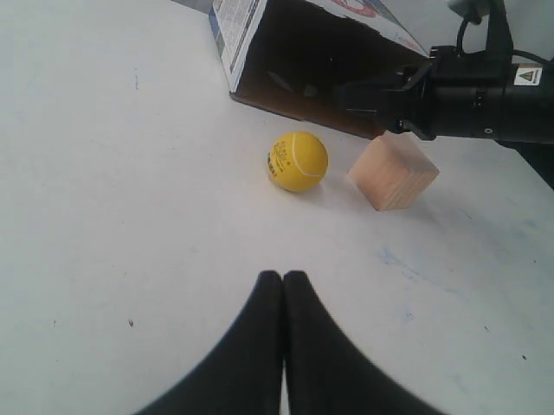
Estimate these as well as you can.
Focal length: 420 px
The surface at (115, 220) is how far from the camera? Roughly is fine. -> ~0.29m
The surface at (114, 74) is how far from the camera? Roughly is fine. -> ~0.43m
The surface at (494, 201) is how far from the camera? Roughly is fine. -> ~0.66m
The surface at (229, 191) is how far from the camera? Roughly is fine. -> ~0.37m
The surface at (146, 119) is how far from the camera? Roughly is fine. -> ~0.40m
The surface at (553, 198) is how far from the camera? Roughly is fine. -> ~0.83m
